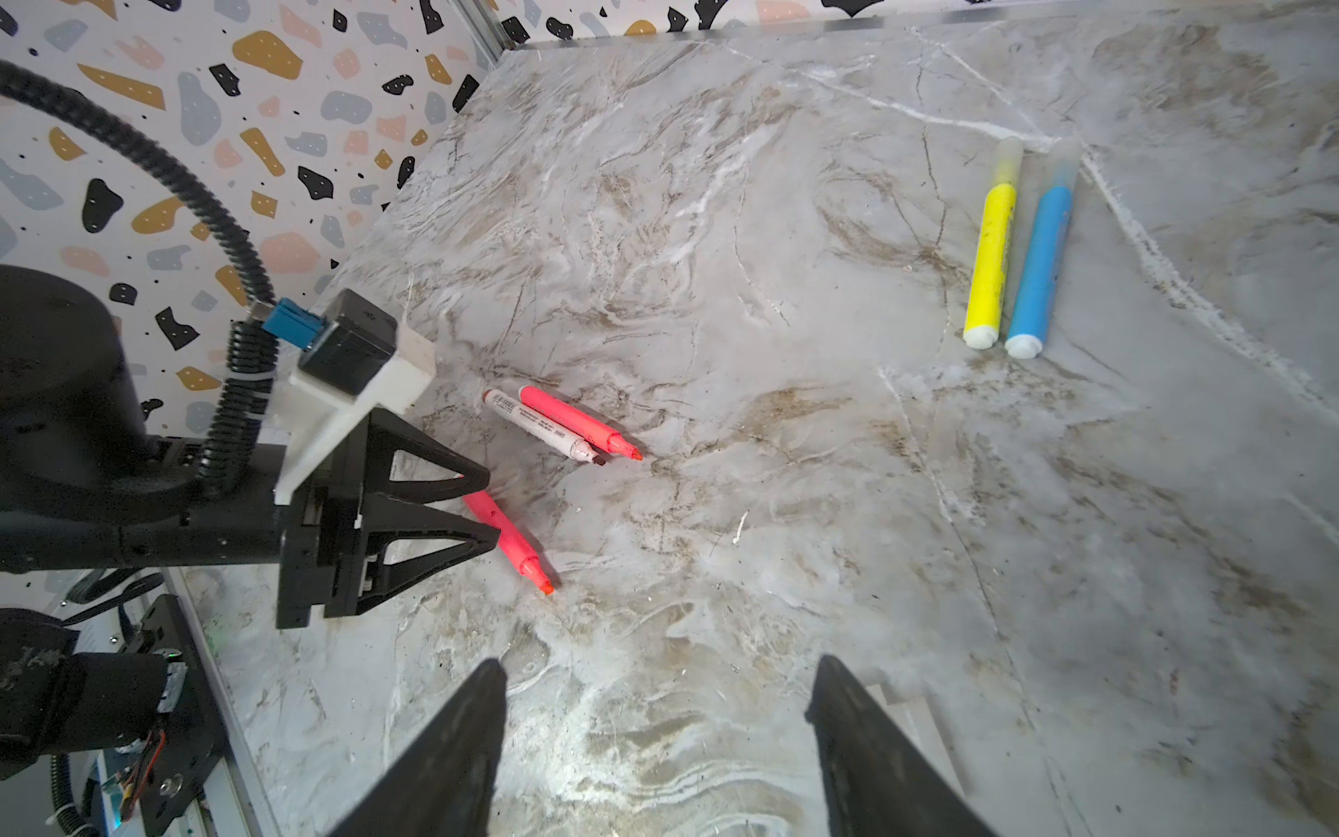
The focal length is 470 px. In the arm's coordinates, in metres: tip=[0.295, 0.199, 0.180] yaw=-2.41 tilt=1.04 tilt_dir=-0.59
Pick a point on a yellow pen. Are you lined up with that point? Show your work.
Yellow pen: pixel (989, 253)
Spot straight below the gripper: (789, 694)
Gap right in the picture ≈ 0.142 m
Gap up in the picture ≈ 0.198 m
Picture right, in the arm's axes = (cos(yaw), sin(yaw)) = (cos(-2.41), sin(-2.41)) = (-0.744, -0.668)
Picture up, in the arm's axes = (-sin(yaw), cos(yaw)) = (0.668, -0.744)
Move = gap right × picture right + gap up × picture up = 0.142 × (-0.744, -0.668) + 0.198 × (0.668, -0.744) = (0.027, -0.242) m
Target = tip + move = (0.295, 0.199) + (0.027, -0.242) = (0.322, -0.043) m
Distance to move = √(0.027² + (-0.242)²) = 0.244 m
Lined up (within 0.02 m)? 0.244 ≥ 0.02, so no
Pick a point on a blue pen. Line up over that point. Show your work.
Blue pen: pixel (1040, 267)
Spot straight below the gripper: (789, 694)
Gap right in the picture ≈ 0.159 m
Gap up in the picture ≈ 0.182 m
Picture right, in the arm's axes = (cos(yaw), sin(yaw)) = (cos(-2.41), sin(-2.41)) = (-0.744, -0.668)
Picture up, in the arm's axes = (-sin(yaw), cos(yaw)) = (0.668, -0.744)
Move = gap right × picture right + gap up × picture up = 0.159 × (-0.744, -0.668) + 0.182 × (0.668, -0.744) = (0.003, -0.242) m
Target = tip + move = (0.295, 0.199) + (0.003, -0.242) = (0.298, -0.043) m
Distance to move = √(0.003² + (-0.242)²) = 0.242 m
Already lined up (within 0.02 m)? 0.242 ≥ 0.02, so no
